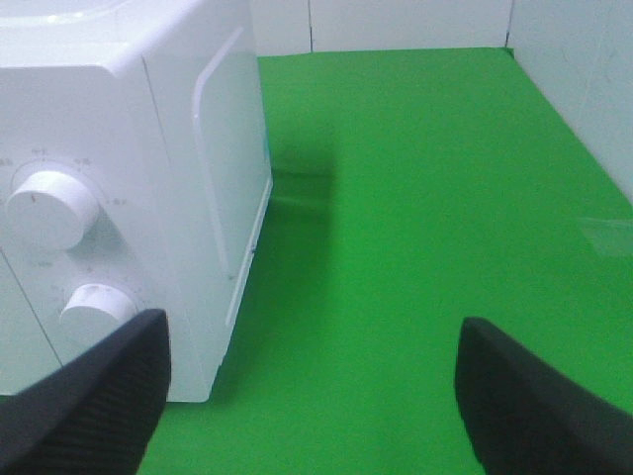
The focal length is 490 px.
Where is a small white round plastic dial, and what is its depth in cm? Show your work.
Position in the image: (97, 309)
Edges: (64, 332), (121, 291)
Apparent size = √((121 − 64)² + (332 − 291)²) = 70 px
Actual size ≈ 3.8 cm
Depth = focal length × actual size ÷ apparent size = 490 × 3.8 ÷ 70 = 26.6 cm
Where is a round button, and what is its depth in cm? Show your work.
Position in the image: (51, 210)
Edges: (28, 240), (75, 179)
Apparent size = √((75 − 28)² + (240 − 179)²) = 77 px
Actual size ≈ 3.7 cm
Depth = focal length × actual size ÷ apparent size = 490 × 3.7 ÷ 77 = 23.5 cm
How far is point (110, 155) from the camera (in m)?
0.231
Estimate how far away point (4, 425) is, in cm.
6.9
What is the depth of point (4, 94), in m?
0.216
